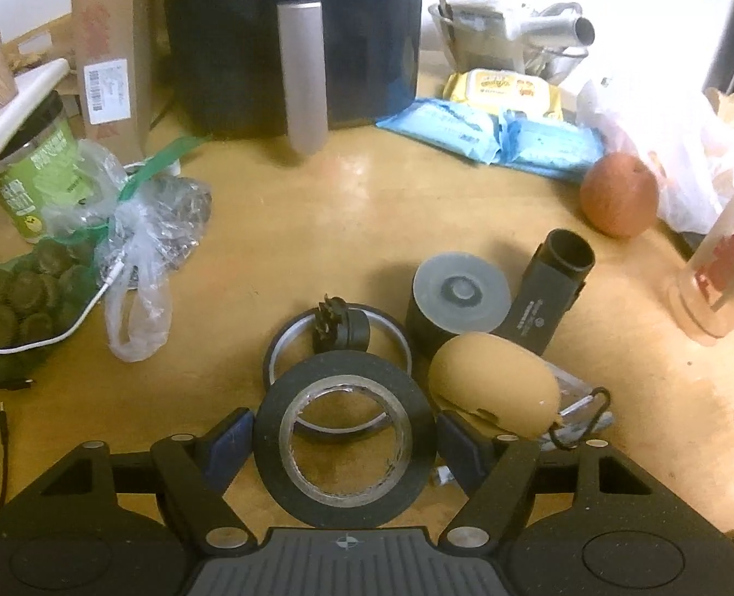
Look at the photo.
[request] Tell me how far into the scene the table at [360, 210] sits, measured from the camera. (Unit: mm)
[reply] I'd estimate 324 mm.
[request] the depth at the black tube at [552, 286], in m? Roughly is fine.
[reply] I'd estimate 0.23 m.
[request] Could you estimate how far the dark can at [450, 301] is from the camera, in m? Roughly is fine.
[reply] Approximately 0.22 m.
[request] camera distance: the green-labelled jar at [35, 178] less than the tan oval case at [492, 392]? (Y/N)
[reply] N
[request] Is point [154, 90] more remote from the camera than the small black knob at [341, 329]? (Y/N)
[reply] Y
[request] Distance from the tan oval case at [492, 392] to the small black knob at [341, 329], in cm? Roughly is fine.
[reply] approx 9 cm
